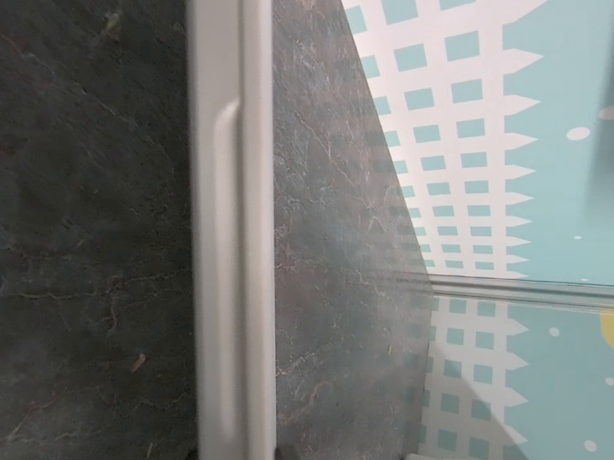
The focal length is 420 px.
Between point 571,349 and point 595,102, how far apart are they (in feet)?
1.553

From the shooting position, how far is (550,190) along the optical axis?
645 millimetres

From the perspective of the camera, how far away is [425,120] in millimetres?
569

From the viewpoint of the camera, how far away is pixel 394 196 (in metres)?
0.591

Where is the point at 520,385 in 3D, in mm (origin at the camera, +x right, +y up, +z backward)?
(367, -258, -818)

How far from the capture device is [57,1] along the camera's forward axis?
5.40 inches

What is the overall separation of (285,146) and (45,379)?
8.27 inches

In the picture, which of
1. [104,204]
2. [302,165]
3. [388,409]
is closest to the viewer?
[104,204]

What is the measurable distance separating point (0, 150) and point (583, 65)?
0.523 meters

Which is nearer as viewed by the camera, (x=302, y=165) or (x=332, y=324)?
(x=302, y=165)

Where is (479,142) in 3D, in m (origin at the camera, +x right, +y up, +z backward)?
(0.212, 0.104, -0.587)

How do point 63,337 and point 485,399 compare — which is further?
point 485,399

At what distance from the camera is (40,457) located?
0.131 metres

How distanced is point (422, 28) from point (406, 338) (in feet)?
1.355

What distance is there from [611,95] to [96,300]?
54.4 centimetres

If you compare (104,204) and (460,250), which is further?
(460,250)

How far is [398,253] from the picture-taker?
0.617 m

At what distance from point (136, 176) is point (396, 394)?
0.541 meters

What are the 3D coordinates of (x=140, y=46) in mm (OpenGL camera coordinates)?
(-72, 74, -173)

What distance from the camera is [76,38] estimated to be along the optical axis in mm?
144

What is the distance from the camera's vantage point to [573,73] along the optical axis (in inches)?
18.96

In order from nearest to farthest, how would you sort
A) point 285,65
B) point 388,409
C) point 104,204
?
point 104,204
point 285,65
point 388,409

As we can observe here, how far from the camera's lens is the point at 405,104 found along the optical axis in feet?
1.807
